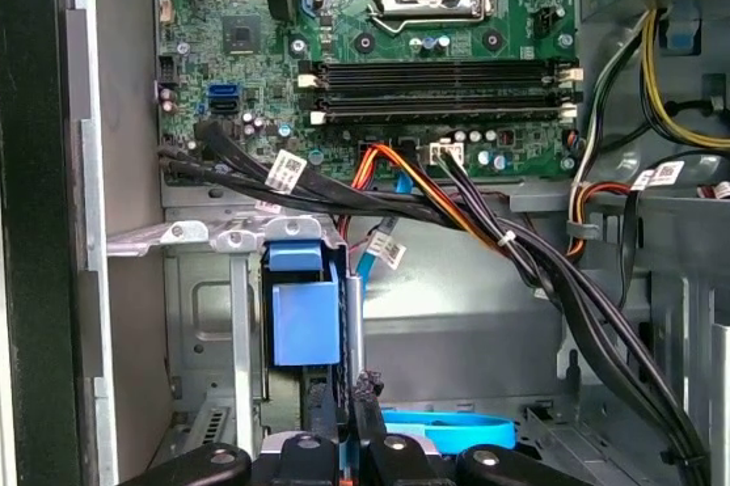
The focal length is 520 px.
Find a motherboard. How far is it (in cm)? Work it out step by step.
Pixel: (338, 17)
Edge pixels: (157, 31), (574, 31)
Span in pixels = 574 - 157 = 417 px
Real span ≈ 24.3 cm
Depth = focal length · real span / span in pixels = 520 · 24.3 / 417 = 30.3 cm
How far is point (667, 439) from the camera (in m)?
0.197
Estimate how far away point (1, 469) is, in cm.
32.4
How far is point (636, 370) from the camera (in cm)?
22.5
